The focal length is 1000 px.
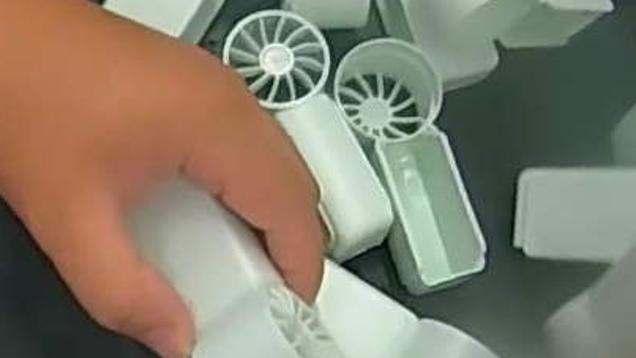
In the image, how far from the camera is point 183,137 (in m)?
0.290

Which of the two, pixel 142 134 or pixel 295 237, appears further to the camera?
pixel 295 237

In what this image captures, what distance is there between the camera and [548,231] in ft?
1.205

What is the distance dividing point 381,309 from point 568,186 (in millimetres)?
84

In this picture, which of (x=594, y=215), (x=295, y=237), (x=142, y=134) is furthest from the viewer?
(x=594, y=215)

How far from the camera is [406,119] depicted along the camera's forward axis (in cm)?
39.9

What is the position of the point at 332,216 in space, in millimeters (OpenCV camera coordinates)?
(5, 13, 347)

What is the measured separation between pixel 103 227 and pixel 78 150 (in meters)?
0.024

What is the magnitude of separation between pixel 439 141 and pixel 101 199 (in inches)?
5.14

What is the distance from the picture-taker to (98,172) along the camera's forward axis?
291 mm

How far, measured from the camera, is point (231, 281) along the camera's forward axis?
312mm

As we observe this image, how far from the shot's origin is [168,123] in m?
0.289

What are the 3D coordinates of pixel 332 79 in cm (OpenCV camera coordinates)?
(0.5, -3.7, 36.7)

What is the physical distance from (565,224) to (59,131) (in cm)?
18.5

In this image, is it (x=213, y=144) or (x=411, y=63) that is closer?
(x=213, y=144)

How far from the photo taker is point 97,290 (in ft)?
0.970

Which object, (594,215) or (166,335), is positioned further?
(594,215)

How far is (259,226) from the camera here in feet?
1.023

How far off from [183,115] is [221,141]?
13mm

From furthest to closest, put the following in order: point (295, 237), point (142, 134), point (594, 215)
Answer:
point (594, 215) > point (295, 237) > point (142, 134)

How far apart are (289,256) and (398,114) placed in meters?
0.104

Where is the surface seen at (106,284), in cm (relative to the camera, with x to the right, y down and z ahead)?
(-6.3, 3.1, 29.5)

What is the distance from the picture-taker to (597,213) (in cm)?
36.0
